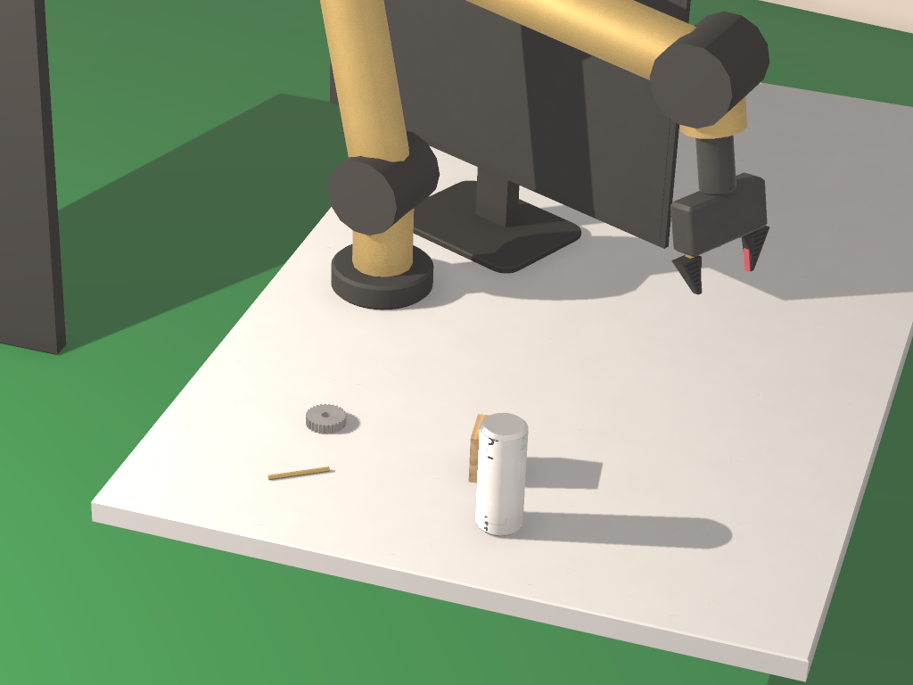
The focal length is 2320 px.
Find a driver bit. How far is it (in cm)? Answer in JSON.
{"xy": [299, 473], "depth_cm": 266.1}
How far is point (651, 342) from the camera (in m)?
2.943
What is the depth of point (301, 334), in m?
2.934
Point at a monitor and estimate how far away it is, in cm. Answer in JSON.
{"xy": [528, 132], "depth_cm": 306.2}
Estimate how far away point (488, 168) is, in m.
3.140
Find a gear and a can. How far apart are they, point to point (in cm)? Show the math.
Gear: at (325, 418), depth ≈ 274.6 cm
Can: at (501, 474), depth ≈ 252.7 cm
Gap across the image ≈ 21.0 cm
Depth gap = 274.6 - 252.7 = 21.9 cm
Straight-line distance = sqrt(gap across the image^2 + depth gap^2) = sqrt(21.0^2 + 21.9^2) = 30.3 cm
